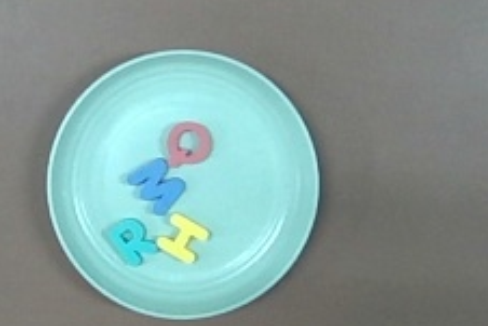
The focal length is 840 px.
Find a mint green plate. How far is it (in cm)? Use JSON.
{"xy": [253, 193], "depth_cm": 63.6}
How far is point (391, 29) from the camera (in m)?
0.630
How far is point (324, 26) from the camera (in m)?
0.630
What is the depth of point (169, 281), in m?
0.639
